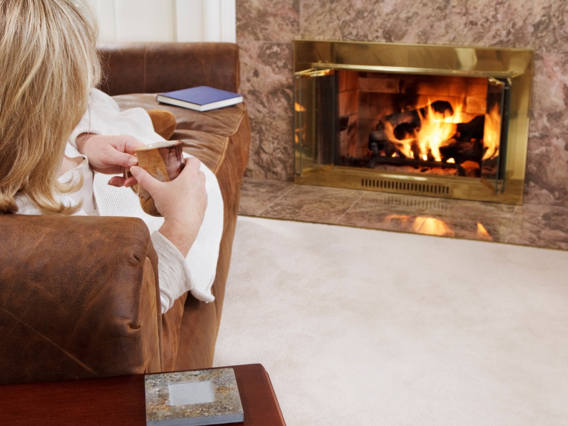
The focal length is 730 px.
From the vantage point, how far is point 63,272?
806 mm

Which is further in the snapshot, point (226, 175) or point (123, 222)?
point (226, 175)

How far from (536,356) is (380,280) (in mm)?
586

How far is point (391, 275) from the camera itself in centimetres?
232

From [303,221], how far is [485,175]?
2.86 feet

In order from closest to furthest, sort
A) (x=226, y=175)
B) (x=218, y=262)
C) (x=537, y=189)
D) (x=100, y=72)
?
1. (x=100, y=72)
2. (x=218, y=262)
3. (x=226, y=175)
4. (x=537, y=189)

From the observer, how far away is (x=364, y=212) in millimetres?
2962

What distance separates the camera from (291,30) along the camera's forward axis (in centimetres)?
321

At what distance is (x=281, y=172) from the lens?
3431 mm

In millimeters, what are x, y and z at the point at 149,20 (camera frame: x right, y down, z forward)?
(-626, -892, 3408)

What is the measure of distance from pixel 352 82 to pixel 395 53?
0.97 feet

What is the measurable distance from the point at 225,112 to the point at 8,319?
1.69m

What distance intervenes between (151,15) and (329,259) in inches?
63.7

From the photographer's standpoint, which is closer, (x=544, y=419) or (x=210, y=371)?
(x=210, y=371)

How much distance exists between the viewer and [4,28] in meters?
0.83

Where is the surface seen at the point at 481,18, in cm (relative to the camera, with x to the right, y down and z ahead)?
(80, -78, 294)

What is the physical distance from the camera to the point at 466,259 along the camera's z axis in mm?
2467

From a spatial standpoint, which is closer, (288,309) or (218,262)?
(218,262)

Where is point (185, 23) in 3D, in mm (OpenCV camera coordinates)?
(-440, -847, 3276)

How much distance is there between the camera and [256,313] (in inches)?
80.9

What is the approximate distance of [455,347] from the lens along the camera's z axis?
1.87 m

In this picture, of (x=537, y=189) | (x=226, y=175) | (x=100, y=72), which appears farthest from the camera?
(x=537, y=189)

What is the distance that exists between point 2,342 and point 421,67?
251 centimetres
